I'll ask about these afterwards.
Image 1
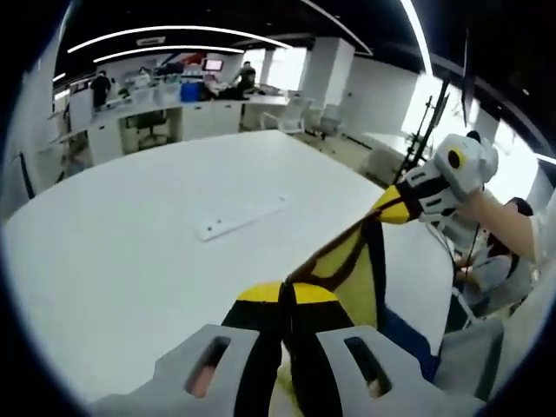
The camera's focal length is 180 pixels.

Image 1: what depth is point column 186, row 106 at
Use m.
1.63 metres
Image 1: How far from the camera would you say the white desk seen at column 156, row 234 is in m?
0.33 metres
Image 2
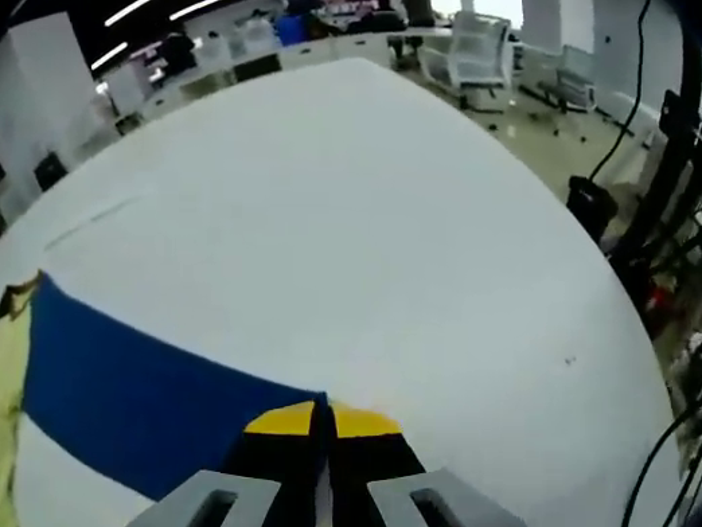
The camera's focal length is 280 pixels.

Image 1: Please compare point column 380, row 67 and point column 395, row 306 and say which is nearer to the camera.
point column 395, row 306
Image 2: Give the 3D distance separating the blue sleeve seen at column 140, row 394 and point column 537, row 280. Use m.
0.25 metres
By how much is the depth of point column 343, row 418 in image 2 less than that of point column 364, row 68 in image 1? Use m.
3.48 metres
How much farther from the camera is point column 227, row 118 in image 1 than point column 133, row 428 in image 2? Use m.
1.97 metres
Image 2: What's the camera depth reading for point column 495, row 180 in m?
0.22 metres
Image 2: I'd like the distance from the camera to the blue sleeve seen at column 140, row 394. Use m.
0.12 metres
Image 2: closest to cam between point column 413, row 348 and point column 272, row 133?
point column 413, row 348
